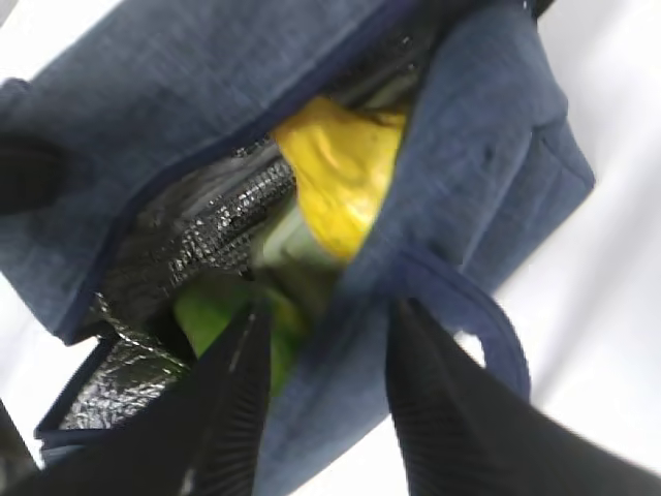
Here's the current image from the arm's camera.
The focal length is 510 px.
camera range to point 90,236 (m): 0.190
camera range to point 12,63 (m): 0.503
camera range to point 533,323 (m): 0.265
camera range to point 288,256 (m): 0.266
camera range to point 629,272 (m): 0.252
